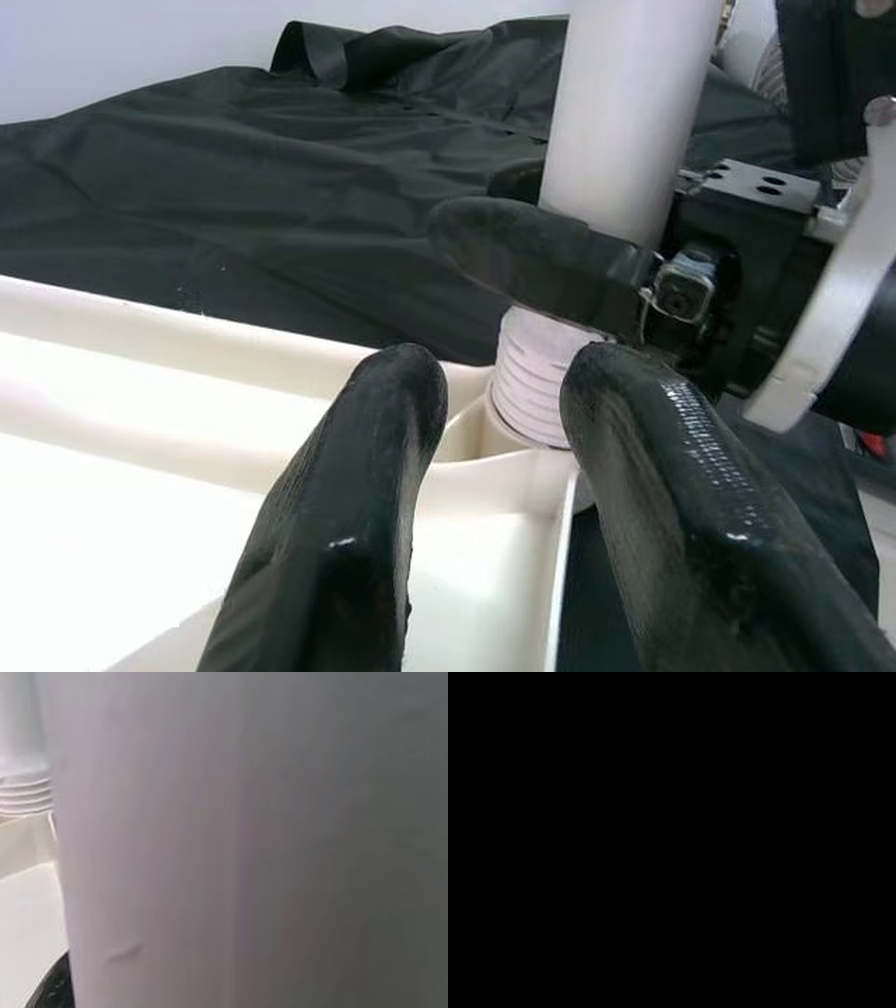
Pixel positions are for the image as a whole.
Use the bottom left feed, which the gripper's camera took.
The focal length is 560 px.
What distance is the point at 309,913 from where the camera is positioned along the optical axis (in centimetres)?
5.3

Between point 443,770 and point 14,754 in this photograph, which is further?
point 14,754

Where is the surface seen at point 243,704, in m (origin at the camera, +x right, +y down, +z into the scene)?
(0.002, -0.011, 0.048)

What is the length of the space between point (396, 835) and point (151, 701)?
2.4 centimetres

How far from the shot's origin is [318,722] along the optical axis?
4.8 cm

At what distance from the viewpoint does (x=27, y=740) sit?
0.301m

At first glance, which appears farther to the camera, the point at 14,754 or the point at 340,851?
the point at 14,754

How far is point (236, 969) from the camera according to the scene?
54mm

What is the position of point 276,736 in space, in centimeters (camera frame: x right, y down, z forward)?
(0.4, -0.9, 4.8)

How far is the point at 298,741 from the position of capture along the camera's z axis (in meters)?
0.048

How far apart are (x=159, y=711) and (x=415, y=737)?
0.022 metres

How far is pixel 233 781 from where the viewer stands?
0.049m

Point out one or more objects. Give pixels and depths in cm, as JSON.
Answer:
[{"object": "leg", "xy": [302, 872], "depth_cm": 5.1}]

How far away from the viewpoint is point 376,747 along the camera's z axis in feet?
0.159

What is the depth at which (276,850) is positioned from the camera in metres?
0.051
